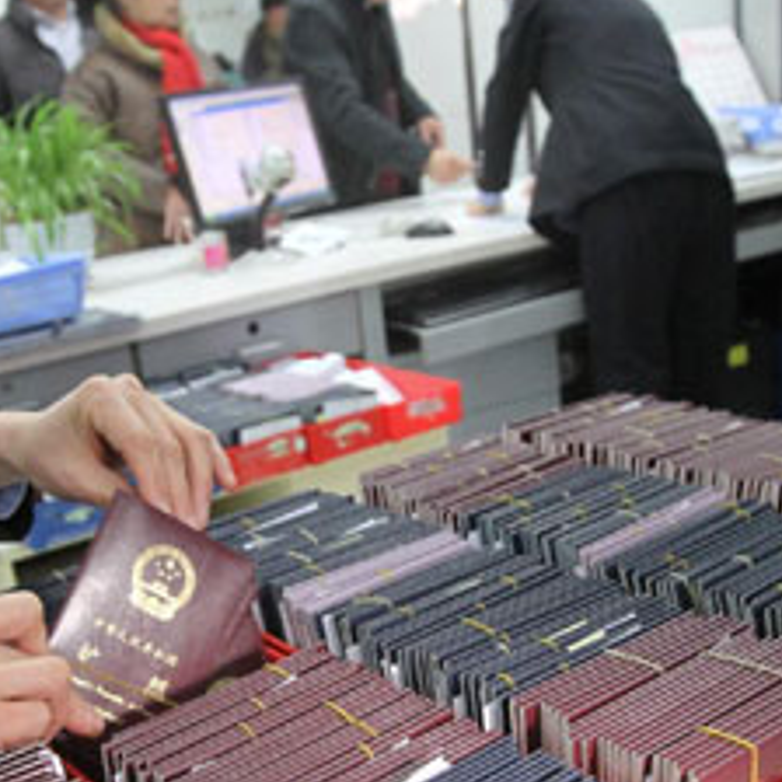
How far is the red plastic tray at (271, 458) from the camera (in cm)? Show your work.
Edge pixels: (231, 468), (307, 445)
Real size ~ 14.1 cm
Apparent size = sqrt((307 - 231)**2 + (468 - 445)**2) = 79 px
Focal length ~ 1210 px
Distance = focal length * real size / apparent size = 1210 * 14.1 / 79 = 216.0 cm
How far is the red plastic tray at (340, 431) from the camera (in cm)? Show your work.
Edge pixels: (306, 443), (385, 426)
Real size ~ 14.9 cm
Apparent size = sqrt((385 - 306)**2 + (443 - 426)**2) = 81 px
Distance = focal length * real size / apparent size = 1210 * 14.9 / 81 = 222.6 cm
